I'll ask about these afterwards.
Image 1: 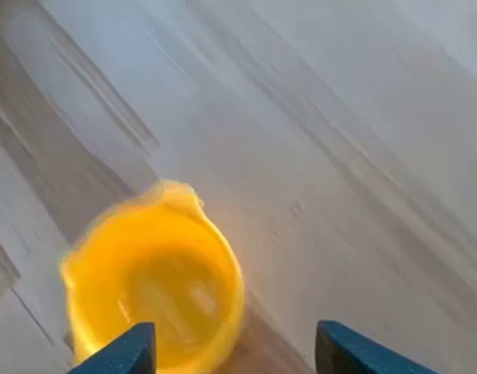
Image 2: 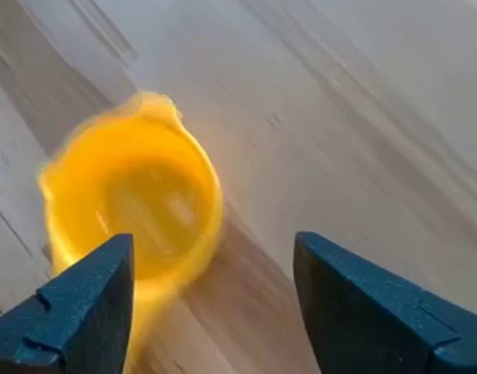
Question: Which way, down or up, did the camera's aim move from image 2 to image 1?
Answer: up

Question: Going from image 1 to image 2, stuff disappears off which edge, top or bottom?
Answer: top

